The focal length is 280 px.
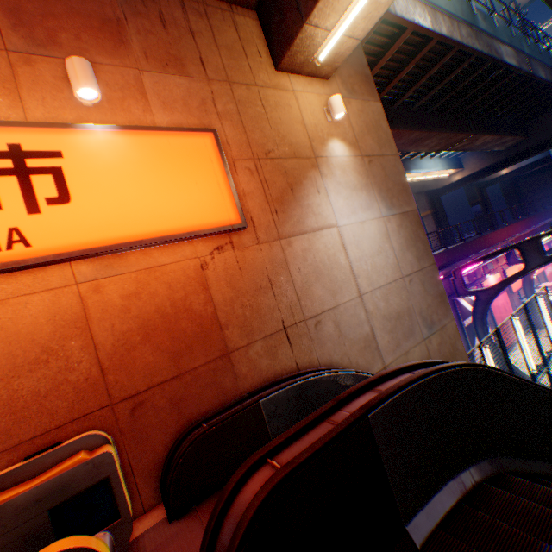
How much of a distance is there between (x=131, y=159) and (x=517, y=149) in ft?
112

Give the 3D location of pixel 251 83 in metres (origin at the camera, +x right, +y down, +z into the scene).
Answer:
(-0.47, -3.67, 5.26)

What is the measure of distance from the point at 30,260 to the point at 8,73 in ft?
7.87

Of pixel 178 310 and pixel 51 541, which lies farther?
pixel 178 310

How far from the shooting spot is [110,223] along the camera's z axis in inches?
135

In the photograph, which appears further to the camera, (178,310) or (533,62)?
(533,62)

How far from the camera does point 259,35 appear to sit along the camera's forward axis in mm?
5594

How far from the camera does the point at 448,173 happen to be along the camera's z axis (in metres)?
29.5

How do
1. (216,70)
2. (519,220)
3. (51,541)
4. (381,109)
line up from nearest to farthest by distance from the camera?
(51,541)
(216,70)
(381,109)
(519,220)

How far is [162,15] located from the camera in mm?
4570

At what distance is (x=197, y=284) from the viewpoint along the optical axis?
4027 millimetres

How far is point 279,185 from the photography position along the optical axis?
16.8 feet

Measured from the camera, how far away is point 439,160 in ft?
89.1

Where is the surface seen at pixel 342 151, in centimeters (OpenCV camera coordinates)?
(151, -281, 622)

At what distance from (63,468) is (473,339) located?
18.1 meters

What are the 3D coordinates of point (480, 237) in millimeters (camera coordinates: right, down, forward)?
(13510, -2531, 18203)

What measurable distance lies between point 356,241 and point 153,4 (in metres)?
5.43

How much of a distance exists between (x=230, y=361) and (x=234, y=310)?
760 millimetres

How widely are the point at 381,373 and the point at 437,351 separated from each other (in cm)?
496

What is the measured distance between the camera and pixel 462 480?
2.33m

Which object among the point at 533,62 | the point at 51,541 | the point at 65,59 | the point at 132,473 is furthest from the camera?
the point at 533,62

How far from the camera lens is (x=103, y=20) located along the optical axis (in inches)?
160
